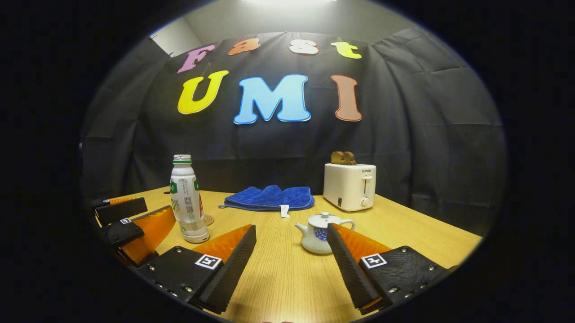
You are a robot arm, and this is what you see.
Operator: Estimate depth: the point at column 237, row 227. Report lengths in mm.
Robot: About 310mm
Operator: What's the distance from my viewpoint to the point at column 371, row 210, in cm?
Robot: About 40.0cm
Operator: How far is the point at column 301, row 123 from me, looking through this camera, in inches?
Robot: About 24.5in
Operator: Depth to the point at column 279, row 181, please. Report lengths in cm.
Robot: About 63.8cm
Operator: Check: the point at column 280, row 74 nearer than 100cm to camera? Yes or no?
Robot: Yes
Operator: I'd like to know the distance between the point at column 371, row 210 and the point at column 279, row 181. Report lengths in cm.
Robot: About 40.8cm
